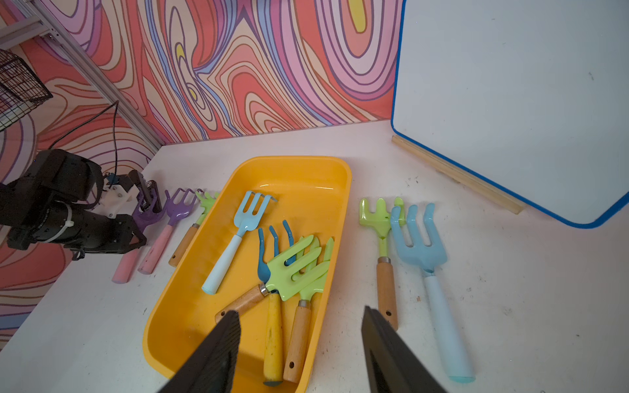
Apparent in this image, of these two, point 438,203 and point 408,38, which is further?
point 438,203

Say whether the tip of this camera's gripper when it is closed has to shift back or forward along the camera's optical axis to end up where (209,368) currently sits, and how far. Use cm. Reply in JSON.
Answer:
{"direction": "back", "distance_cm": 3.0}

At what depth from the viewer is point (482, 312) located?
0.271 meters

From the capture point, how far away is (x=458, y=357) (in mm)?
238

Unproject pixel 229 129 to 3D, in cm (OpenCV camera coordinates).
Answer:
(-24.1, -20.1, 71.4)

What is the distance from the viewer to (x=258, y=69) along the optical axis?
0.553 metres

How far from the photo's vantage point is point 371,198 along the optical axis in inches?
16.33

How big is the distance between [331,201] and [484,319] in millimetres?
270

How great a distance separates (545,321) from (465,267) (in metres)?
0.085

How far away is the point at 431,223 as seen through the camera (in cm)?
34.9

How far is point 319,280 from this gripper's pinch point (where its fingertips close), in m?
0.250

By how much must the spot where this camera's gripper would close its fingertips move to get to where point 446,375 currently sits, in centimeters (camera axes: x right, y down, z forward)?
(16.0, 13.8, 15.2)

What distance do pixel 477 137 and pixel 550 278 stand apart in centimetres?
18.5

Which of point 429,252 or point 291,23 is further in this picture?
point 291,23

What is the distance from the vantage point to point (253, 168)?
1.584 ft

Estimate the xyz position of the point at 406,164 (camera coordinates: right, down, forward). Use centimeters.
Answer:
(20.3, -5.8, 43.6)

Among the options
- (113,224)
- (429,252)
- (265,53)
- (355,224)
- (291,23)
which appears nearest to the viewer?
(429,252)

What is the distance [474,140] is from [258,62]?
0.479m

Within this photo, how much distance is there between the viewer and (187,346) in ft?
1.089

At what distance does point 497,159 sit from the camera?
0.296 m

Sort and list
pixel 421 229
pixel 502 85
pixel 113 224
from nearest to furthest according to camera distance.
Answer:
pixel 502 85, pixel 421 229, pixel 113 224

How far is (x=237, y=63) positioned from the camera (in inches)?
21.88

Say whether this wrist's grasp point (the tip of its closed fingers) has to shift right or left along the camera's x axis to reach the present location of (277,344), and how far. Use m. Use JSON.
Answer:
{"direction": "left", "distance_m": 0.036}

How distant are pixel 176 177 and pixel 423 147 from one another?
639 mm

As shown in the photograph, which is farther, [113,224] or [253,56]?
[253,56]

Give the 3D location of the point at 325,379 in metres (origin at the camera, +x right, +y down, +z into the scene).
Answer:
(0.027, 0.213, 0.275)

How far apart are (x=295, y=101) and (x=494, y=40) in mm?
422
